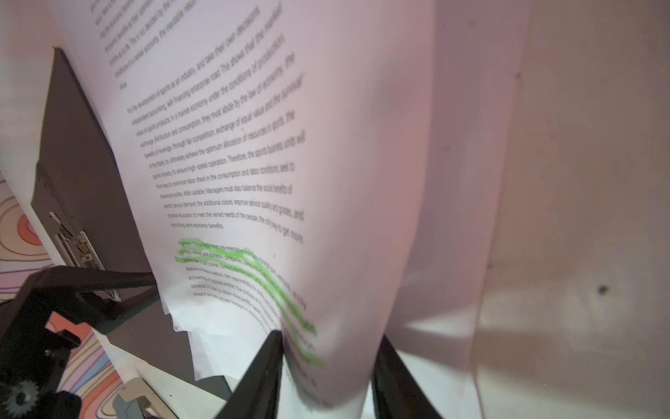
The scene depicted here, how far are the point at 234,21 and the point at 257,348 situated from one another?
0.159 metres

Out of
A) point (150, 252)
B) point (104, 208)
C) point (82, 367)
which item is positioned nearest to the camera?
point (150, 252)

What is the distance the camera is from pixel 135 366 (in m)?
0.455

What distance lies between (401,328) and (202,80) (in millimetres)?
118

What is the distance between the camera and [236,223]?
4.52 inches

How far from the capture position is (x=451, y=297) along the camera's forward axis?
0.245 ft

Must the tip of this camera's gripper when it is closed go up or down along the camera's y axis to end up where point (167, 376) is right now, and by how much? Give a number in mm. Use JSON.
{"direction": "down", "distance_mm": 174}

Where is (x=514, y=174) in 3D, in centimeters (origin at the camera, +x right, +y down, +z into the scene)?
(4.6, -0.8, 5.6)

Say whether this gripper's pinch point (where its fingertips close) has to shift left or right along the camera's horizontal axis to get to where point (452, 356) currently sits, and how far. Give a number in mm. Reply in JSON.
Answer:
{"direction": "right", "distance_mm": 46}

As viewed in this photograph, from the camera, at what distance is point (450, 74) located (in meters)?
0.056

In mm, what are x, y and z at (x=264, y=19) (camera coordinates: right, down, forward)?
(-17, -53, 69)

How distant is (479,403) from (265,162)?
0.111 metres

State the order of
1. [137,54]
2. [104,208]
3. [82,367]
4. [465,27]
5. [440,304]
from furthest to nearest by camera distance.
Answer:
[82,367]
[104,208]
[137,54]
[440,304]
[465,27]

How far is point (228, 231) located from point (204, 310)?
0.087m

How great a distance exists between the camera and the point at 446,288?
0.075m

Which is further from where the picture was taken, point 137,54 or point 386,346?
point 137,54

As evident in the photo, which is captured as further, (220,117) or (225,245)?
(225,245)

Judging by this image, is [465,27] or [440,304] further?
[440,304]

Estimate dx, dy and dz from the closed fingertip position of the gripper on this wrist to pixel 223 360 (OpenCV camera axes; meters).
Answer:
(-0.077, 0.062, 0.091)

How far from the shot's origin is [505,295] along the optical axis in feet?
0.218

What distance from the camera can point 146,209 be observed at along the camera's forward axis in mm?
166

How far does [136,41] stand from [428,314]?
166mm

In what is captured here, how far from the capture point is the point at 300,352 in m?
0.090

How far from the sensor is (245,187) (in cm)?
10.0

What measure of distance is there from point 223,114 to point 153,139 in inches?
2.63

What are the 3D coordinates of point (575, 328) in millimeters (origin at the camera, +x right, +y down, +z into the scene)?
(65, 29, 60)

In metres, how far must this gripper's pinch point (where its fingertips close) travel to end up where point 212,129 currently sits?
0.094
